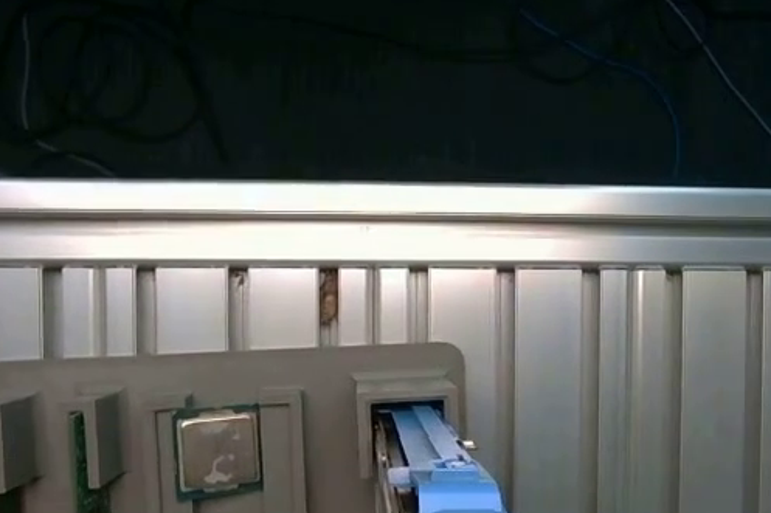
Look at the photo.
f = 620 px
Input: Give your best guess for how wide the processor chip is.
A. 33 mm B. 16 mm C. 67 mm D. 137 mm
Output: A
